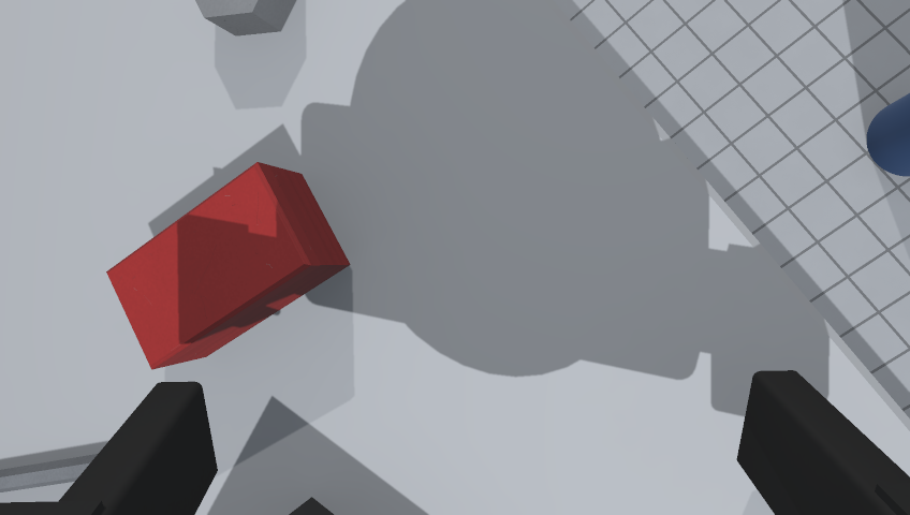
If the hand keeps moving straight where it points, how far until the fingertips are level with the block at (226, 265)? In cm, please. Tell me briefly.
Still 3.6 centimeters.
Tell me the end-effector-frame translation to the spot at (11, 191). In cm, please. Reply in plain English.
14.9 centimeters left, 2.5 centimeters up and 9.2 centimeters forward in the gripper frame.
How far should I advance the hand so its fingertips are level with the spot at (171, 227)? In cm, please. Tell me briefly.
4.4 centimeters along the approach axis.
For alignment with the block at (226, 265), how should the TCP move sideways and vertically in the tool frame? In cm, please. Tell me briefly.
6.0 centimeters left and 2.0 centimeters up.
does the tool need to go right to center on the spot at (171, 227)
Return a boolean.
False
What's the straight-line gap from fingertip to the spot at (608, 411)? In cm, please. Tell me briefly.
It measures 3.9 centimeters.
